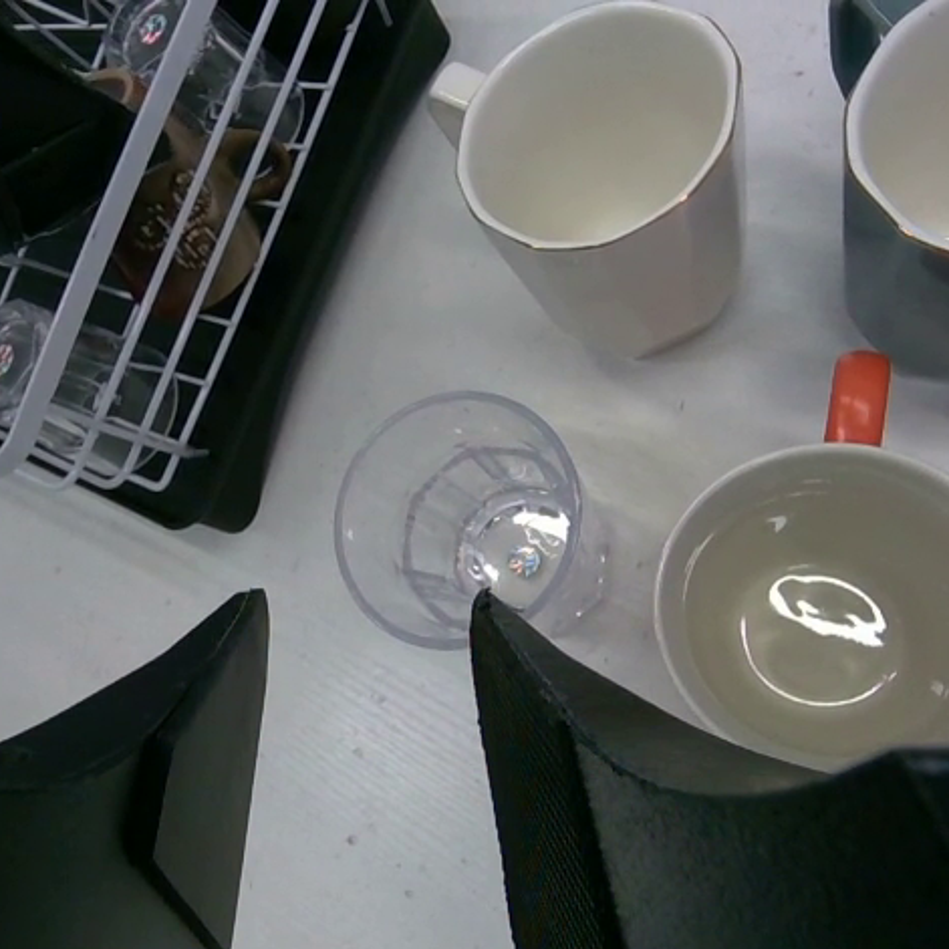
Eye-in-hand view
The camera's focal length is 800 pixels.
For a robot that picked up the black tray seen at 216,488, which way would it carry it to reach the mug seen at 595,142, left or right in the frame? Right
With the black tray seen at 216,488 as the fixed target, is the mug moved down or up in the image? Down
